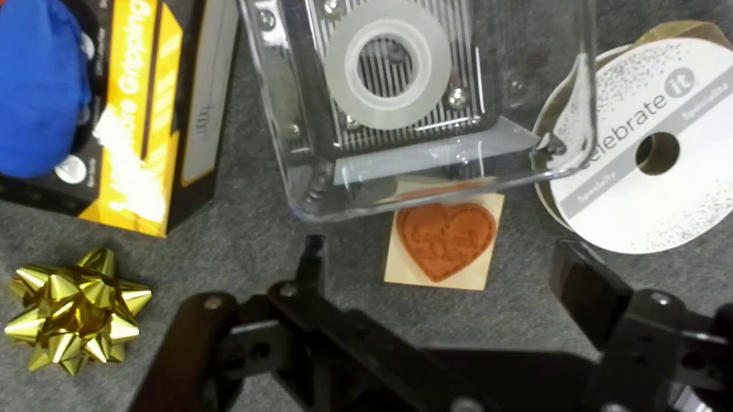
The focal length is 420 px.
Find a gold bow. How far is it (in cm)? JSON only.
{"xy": [78, 315], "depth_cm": 20.8}
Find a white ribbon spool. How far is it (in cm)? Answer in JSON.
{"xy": [636, 189], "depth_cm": 19.6}
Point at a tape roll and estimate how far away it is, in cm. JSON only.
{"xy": [387, 63], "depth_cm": 18.5}
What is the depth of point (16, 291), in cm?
22.2
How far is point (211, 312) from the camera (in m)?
0.10
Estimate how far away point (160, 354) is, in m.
0.09
